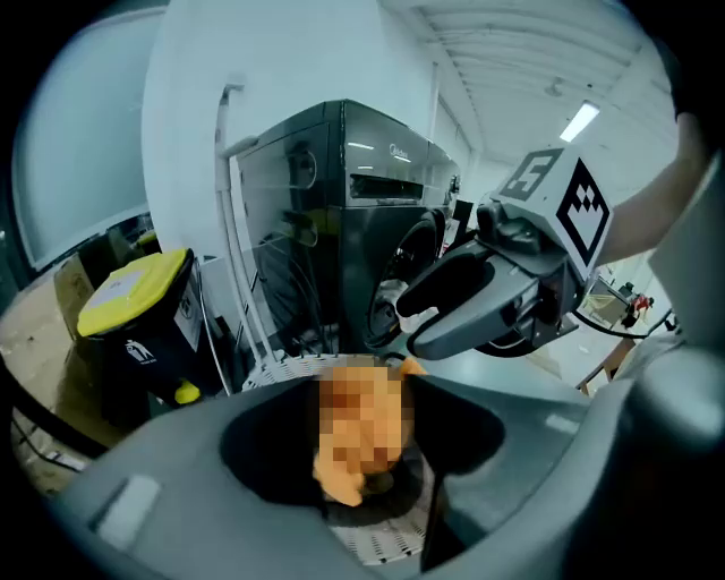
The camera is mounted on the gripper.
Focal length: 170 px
* **the spot at (x=342, y=308) depth from viewpoint:** 12.0 inches.
* **sensor-to-spot at (x=326, y=326) distance:** 14.0 inches.
* **range to the spot at (x=377, y=232):** 10.9 inches.
* **the spot at (x=369, y=258) depth estimate:** 11.6 inches.
* **measured depth of the spot at (x=358, y=158):** 7.0 inches.
* **the spot at (x=415, y=152) vs the spot at (x=358, y=163) farther:** The spot at (x=415, y=152).
